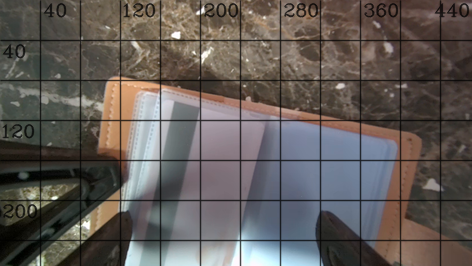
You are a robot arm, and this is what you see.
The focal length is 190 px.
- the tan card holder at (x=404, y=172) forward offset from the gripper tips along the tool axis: 0.014 m
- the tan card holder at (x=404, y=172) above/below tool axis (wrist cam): 0.016 m up
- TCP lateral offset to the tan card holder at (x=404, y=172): 0.097 m to the right
